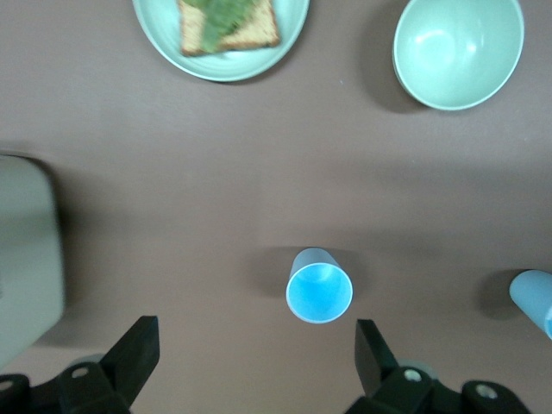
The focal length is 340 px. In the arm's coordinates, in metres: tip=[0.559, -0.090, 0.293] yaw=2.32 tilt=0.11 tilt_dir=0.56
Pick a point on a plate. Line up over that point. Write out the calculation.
Plate: at (158, 15)
Spot straight below the gripper: (275, 214)
Error right in the image: about -0.133 m
Error up in the image: about 0.246 m
Image right, in the arm's axes = (cos(yaw), sin(yaw)) = (cos(2.32), sin(2.32)) = (-0.681, 0.732)
Image up, in the arm's axes = (-sin(yaw), cos(yaw)) = (-0.732, -0.681)
Move = error right * image right + error up * image up = -0.133 * (-0.681, 0.732) + 0.246 * (-0.732, -0.681) = (-0.089, -0.265) m
Target = tip + move = (0.559, -0.090) + (-0.089, -0.265) = (0.470, -0.355) m
Distance to move = sqrt((-0.089)^2 + (-0.265)^2) = 0.280 m
Lined up to begin with (within 0.02 m)? 0.280 >= 0.02, so no
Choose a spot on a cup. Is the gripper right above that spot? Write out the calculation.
Cup: at (319, 292)
Spot straight below the gripper: (275, 214)
Error right in the image: about 0.058 m
Error up in the image: about -0.104 m
Image right, in the arm's axes = (cos(yaw), sin(yaw)) = (cos(2.32), sin(2.32)) = (-0.681, 0.732)
Image up, in the arm's axes = (-sin(yaw), cos(yaw)) = (-0.732, -0.681)
Move = error right * image right + error up * image up = 0.058 * (-0.681, 0.732) + (-0.104) * (-0.732, -0.681) = (0.037, 0.113) m
Target = tip + move = (0.559, -0.090) + (0.037, 0.113) = (0.596, 0.023) m
Distance to move = sqrt(0.037^2 + 0.113^2) = 0.119 m
Lined up (within 0.02 m)? 0.119 >= 0.02, so no
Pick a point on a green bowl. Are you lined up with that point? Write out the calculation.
Green bowl: at (457, 47)
Spot straight below the gripper: (275, 214)
Error right in the image: about 0.219 m
Error up in the image: about 0.202 m
Image right, in the arm's axes = (cos(yaw), sin(yaw)) = (cos(2.32), sin(2.32)) = (-0.681, 0.732)
Image up, in the arm's axes = (-sin(yaw), cos(yaw)) = (-0.732, -0.681)
Move = error right * image right + error up * image up = 0.219 * (-0.681, 0.732) + 0.202 * (-0.732, -0.681) = (-0.297, 0.023) m
Target = tip + move = (0.559, -0.090) + (-0.297, 0.023) = (0.262, -0.067) m
Distance to move = sqrt((-0.297)^2 + 0.023^2) = 0.298 m
Lined up (within 0.02 m)? 0.298 >= 0.02, so no
